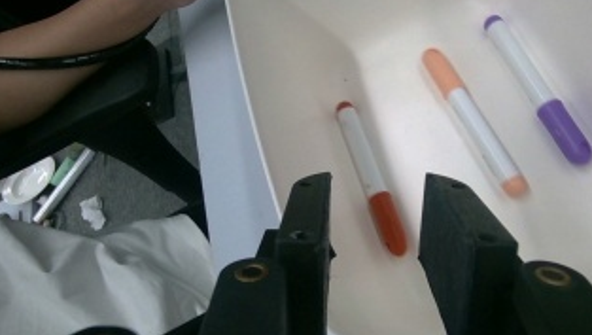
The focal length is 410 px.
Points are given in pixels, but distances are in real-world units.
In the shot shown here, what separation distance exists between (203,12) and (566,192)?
0.41 m

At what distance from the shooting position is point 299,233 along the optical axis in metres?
0.08

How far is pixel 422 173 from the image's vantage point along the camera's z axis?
0.972 feet

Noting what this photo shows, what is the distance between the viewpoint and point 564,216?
0.811 ft

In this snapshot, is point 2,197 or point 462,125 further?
point 2,197

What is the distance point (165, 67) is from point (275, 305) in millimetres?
1595

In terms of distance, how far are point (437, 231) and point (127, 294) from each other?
15.50 inches

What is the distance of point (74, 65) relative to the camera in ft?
1.42

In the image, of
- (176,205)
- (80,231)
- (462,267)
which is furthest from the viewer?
(80,231)

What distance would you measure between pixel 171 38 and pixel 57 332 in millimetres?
1397

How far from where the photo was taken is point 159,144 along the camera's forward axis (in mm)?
580

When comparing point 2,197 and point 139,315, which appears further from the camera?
point 2,197

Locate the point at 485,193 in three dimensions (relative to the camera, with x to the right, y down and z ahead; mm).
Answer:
(131, 18, 273)

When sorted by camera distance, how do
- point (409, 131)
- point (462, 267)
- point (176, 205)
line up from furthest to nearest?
point (176, 205)
point (409, 131)
point (462, 267)

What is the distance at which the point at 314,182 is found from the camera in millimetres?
105

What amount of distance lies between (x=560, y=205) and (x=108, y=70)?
0.44 metres

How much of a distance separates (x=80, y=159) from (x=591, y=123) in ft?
5.24

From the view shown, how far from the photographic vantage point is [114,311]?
410 mm

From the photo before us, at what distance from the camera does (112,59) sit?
455 mm

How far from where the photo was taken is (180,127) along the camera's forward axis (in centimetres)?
142.0

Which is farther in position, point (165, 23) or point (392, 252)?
point (165, 23)

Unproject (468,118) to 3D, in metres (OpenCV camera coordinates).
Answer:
(0.125, -0.036, 0.288)

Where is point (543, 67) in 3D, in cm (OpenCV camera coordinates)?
(17.9, -7.3, 28.1)
